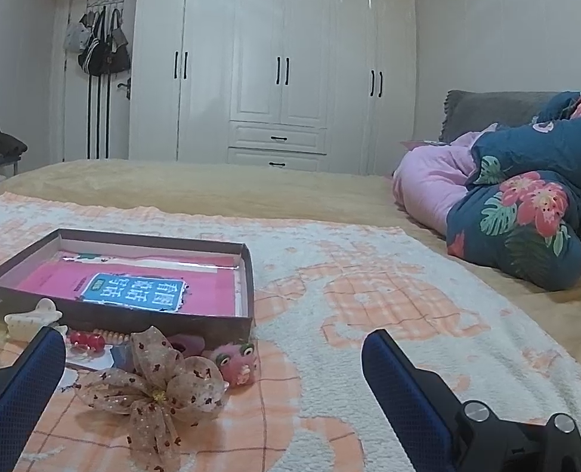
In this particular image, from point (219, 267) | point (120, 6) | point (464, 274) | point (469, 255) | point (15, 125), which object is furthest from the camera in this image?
point (120, 6)

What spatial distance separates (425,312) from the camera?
46.7 centimetres

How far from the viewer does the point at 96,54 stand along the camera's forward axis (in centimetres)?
275.4

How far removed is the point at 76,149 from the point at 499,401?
373.1 cm

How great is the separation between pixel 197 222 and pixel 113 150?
9.541ft

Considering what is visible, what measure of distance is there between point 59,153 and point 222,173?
8.278ft

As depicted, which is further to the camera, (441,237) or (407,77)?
(407,77)

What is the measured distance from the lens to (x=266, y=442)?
232 millimetres

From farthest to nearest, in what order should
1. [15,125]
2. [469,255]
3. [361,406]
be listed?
1. [15,125]
2. [469,255]
3. [361,406]

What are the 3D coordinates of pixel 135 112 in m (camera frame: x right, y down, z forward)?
(-1.193, -0.991, 2.597)

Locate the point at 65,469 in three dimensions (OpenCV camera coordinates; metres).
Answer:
(-0.133, 0.153, 0.165)

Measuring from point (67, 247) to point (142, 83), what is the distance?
2506mm

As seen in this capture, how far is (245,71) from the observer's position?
2.66 meters

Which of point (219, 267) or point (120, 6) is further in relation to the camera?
point (120, 6)

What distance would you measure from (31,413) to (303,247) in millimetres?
594

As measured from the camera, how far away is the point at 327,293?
0.49 m

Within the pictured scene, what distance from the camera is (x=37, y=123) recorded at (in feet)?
8.75

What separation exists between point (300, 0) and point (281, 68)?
638mm

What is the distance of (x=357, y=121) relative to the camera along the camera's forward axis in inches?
114.86

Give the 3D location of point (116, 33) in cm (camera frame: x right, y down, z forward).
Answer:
(-152.9, -190.7, 274.3)

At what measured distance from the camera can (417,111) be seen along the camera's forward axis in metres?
2.93

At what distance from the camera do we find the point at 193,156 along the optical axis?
2779mm

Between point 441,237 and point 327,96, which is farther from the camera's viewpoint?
point 327,96
